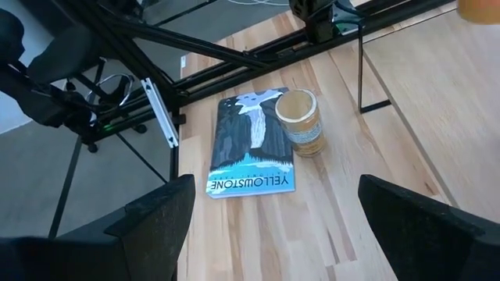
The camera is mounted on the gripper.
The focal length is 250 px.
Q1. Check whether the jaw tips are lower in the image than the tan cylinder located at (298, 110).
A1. yes

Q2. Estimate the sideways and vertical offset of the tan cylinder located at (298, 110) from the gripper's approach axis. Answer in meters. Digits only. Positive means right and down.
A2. [0.048, 0.026]

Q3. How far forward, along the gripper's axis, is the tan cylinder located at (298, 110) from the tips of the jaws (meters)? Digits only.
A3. 0.247

